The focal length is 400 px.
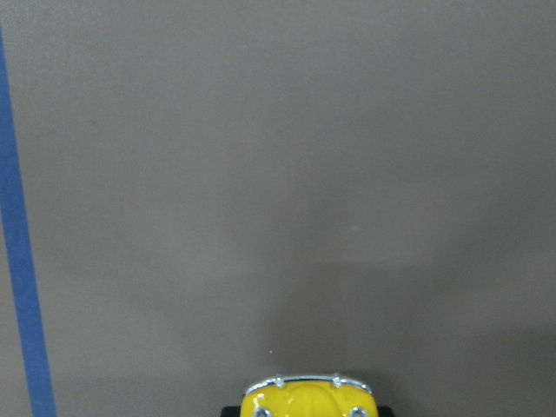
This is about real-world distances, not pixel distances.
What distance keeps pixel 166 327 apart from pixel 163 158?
71 mm

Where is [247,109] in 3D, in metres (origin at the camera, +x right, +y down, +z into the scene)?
(-0.012, -0.041, 0.162)

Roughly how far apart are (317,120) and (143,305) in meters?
0.10

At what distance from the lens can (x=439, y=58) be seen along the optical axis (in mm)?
162

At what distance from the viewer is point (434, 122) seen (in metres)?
0.16

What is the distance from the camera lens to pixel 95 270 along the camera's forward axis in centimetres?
16.7

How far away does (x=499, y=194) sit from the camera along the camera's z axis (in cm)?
16.8

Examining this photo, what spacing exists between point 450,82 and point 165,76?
0.11 meters

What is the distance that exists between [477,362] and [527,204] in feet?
0.23

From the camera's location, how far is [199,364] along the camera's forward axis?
172mm

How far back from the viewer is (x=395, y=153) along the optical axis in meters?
0.17

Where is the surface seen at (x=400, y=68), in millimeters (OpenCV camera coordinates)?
(49, -57, 162)

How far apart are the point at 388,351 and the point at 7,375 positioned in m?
0.16

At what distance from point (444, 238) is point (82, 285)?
153 mm

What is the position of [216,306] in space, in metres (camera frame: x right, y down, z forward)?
(-0.026, 0.040, 0.170)

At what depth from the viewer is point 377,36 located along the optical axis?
0.526ft

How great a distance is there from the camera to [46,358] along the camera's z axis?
170mm

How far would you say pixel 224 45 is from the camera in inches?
6.27
